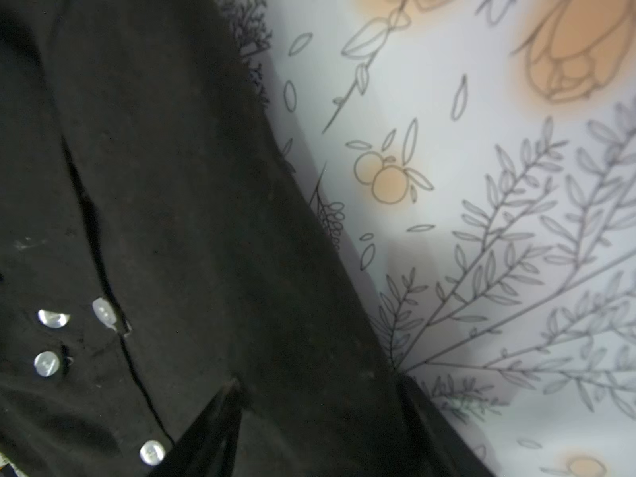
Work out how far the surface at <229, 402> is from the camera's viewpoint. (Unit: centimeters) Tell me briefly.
Along the camera's viewing axis, the surface at <229, 402> is 8.3 centimeters out.
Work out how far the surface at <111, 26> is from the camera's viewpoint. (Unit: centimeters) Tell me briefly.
Along the camera's viewing axis, the surface at <111, 26> is 7.2 centimeters out.
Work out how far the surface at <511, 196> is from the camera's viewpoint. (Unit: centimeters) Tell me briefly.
Along the camera's viewing axis, the surface at <511, 196> is 6.5 centimeters out.
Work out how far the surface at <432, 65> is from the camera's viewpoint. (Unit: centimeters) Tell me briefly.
Along the camera's viewing axis, the surface at <432, 65> is 6.3 centimeters out.
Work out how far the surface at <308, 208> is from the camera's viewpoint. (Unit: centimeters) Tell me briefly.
Along the camera's viewing axis, the surface at <308, 208> is 8.3 centimeters out.
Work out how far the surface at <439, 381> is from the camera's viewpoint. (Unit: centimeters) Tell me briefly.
Along the camera's viewing axis, the surface at <439, 381> is 9.0 centimeters out.
